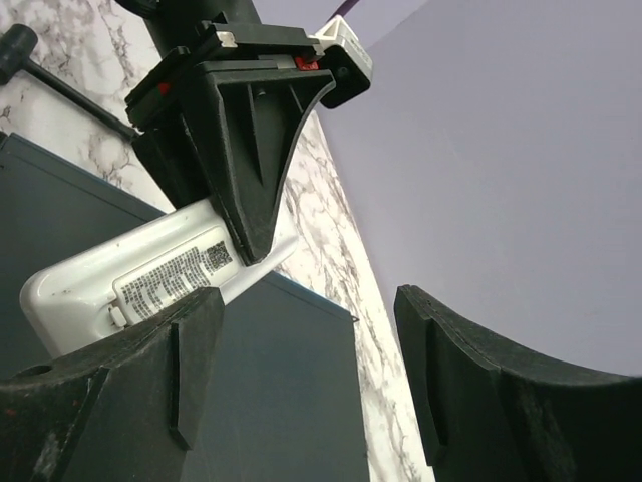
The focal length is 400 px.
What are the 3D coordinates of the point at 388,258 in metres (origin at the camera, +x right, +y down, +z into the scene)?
(0.131, 0.031, 0.798)

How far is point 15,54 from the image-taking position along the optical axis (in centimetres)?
34.7

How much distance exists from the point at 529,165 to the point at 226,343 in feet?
1.876

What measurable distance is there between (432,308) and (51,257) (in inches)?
11.13

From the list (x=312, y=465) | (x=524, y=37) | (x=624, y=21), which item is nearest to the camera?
(x=312, y=465)

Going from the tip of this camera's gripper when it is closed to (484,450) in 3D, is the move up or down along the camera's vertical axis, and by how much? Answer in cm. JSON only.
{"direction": "down", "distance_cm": 1.8}

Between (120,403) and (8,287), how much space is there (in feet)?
0.797

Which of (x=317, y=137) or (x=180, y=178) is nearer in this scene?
(x=180, y=178)

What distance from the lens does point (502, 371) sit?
0.222 feet

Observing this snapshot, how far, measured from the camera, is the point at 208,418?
0.326m

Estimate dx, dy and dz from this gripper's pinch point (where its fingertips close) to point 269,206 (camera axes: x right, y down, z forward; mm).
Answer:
(-20, -37, 43)

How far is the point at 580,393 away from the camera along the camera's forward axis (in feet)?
0.141

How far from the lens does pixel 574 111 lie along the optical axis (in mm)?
626

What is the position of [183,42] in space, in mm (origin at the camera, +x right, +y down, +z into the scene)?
(-69, -98, 191)

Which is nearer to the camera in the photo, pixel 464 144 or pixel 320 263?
pixel 320 263

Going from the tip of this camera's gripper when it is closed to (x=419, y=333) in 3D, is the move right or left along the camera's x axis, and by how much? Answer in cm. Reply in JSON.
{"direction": "right", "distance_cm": 3.3}

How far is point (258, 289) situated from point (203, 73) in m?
0.309

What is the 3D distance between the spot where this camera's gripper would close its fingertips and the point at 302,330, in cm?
33.5

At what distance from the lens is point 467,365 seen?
0.077 meters

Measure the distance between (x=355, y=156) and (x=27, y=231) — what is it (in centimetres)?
67.8

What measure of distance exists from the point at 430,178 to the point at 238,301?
19.56 inches

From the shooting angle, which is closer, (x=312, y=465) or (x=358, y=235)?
(x=312, y=465)

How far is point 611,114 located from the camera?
596mm

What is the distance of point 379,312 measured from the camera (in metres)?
0.750

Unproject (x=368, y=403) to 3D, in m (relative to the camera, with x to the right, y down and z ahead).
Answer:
(0.068, 0.243, 0.596)

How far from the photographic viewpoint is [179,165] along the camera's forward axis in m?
0.195

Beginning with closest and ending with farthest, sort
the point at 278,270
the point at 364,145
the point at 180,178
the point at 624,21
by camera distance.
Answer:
the point at 180,178
the point at 278,270
the point at 624,21
the point at 364,145
